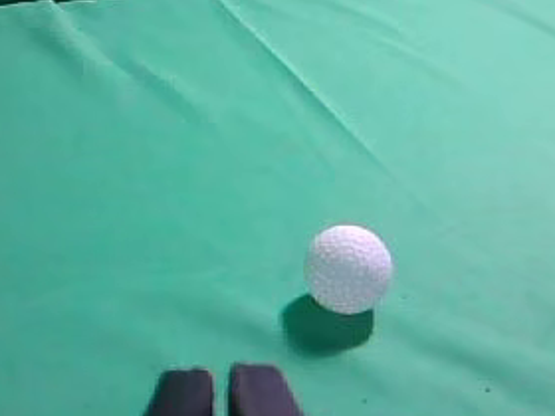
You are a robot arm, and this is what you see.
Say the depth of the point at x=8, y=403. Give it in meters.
Approximately 0.388 meters.
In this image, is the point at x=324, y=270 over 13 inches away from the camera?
yes
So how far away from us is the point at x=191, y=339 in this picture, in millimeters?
Approximately 428 millimeters.
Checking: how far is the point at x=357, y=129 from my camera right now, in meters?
0.605 meters from the camera.
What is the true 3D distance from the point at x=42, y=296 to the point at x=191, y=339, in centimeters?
Approximately 7.5 centimeters.
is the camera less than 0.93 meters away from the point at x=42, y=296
yes
